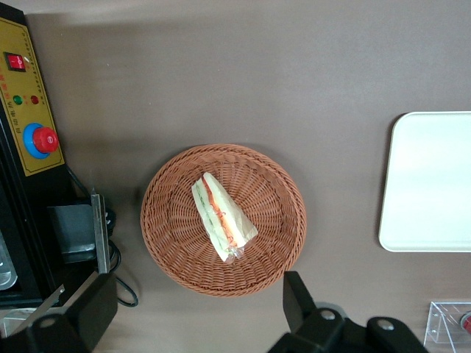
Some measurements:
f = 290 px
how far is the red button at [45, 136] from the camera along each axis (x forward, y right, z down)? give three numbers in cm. (45.6, -30.9, -7.1)
